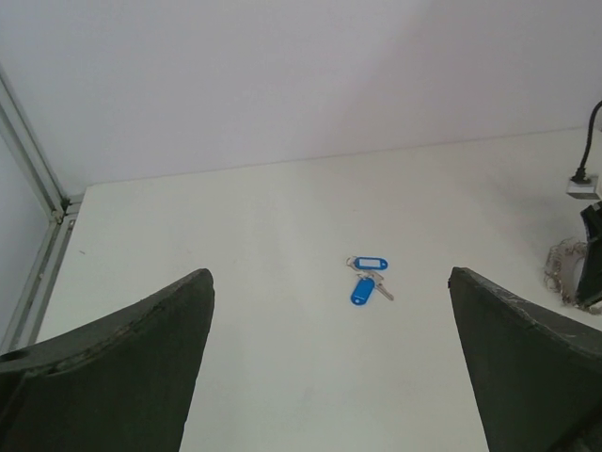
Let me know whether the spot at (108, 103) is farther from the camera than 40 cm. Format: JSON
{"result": true}
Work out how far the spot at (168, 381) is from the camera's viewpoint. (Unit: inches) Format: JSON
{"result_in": 4.4}
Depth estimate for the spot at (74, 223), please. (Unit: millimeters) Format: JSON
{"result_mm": 669}
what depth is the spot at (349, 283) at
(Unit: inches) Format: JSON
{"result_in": 21.9}
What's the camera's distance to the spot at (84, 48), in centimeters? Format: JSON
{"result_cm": 61.1}
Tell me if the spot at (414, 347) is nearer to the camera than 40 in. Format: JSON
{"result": true}
